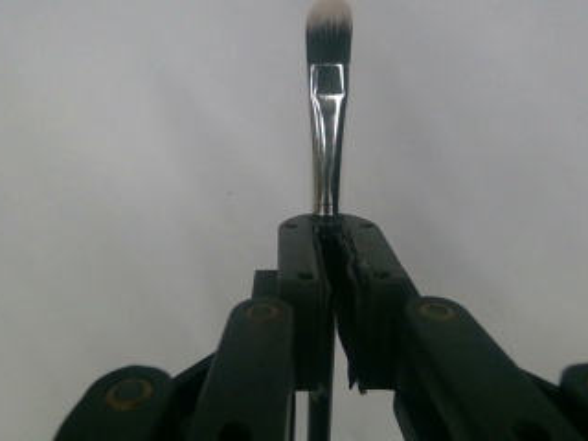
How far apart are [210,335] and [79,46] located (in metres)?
0.134

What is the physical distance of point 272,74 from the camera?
0.545 feet

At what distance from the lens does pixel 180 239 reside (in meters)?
0.171

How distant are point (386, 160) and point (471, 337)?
117 millimetres

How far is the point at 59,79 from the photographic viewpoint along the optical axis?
16.5 cm

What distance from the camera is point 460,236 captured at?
0.564ft

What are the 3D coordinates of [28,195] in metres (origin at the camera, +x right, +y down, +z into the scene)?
(-0.113, -0.011, 0.168)

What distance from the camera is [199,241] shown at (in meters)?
0.171

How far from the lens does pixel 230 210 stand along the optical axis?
0.170 metres

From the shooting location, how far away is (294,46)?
166mm

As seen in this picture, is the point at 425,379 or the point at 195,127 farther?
the point at 195,127

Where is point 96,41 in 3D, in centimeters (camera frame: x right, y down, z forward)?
(-8.2, -7.5, 16.4)

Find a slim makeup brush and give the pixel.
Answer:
[326, 138]

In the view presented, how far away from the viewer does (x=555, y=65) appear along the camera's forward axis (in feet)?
0.549

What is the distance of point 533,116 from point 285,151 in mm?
106

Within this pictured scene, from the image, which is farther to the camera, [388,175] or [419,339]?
[388,175]

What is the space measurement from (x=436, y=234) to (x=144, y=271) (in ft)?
0.416
